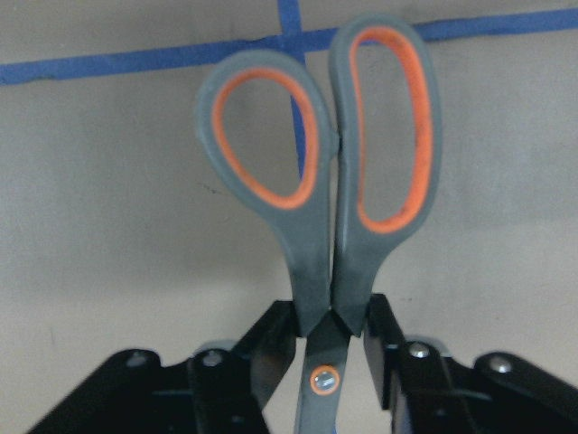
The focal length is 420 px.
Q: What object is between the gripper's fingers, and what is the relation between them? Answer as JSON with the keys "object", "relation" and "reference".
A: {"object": "scissors", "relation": "between", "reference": "gripper fingers"}
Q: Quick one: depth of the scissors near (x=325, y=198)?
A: 133 millimetres.
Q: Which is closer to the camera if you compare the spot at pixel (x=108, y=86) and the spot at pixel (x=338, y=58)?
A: The spot at pixel (x=338, y=58).
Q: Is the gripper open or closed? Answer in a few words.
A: Partly open, around the scissors
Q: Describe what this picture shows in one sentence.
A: A pair of scissors with grey and orange handles is between the black fingers of a gripper, above a pale surface marked with blue tape lines.
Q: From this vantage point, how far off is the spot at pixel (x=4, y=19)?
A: 205 millimetres.
